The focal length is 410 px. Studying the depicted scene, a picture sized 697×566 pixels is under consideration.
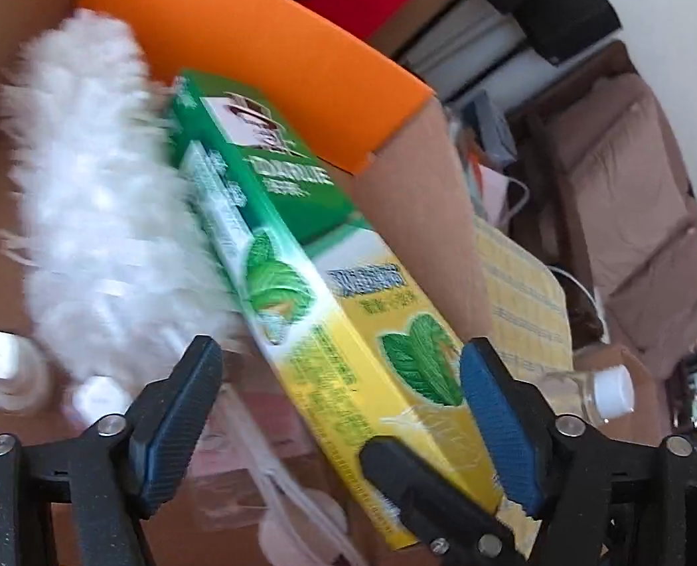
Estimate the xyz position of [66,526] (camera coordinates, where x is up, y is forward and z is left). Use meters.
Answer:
(-0.106, 0.118, 0.114)

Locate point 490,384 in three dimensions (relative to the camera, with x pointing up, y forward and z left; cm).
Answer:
(-2.5, 9.2, -3.4)

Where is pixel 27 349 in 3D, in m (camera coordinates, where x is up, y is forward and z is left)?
(-0.022, 0.089, 0.090)

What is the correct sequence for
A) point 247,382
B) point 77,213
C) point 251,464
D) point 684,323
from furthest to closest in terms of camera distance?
point 684,323
point 247,382
point 251,464
point 77,213

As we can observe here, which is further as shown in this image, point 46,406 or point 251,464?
point 251,464

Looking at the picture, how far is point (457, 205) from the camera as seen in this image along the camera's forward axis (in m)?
0.214

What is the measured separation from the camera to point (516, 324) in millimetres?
394

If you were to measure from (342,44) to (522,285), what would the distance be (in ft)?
1.090

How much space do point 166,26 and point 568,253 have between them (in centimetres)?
73.5

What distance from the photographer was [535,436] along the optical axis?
74 millimetres

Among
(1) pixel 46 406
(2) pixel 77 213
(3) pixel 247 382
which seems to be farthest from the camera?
(3) pixel 247 382

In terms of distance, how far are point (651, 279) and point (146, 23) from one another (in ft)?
5.360

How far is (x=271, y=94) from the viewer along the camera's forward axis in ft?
0.761

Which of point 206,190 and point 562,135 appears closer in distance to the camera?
point 206,190

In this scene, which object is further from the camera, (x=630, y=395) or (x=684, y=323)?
(x=684, y=323)

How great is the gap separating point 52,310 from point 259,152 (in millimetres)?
106

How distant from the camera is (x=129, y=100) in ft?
0.448

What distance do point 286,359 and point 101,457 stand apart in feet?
0.265

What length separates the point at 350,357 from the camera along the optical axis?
0.127m

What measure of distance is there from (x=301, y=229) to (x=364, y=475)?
0.085m

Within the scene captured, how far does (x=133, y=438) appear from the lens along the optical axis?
0.239ft

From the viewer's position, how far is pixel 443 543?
0.293ft

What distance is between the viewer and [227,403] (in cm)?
16.9
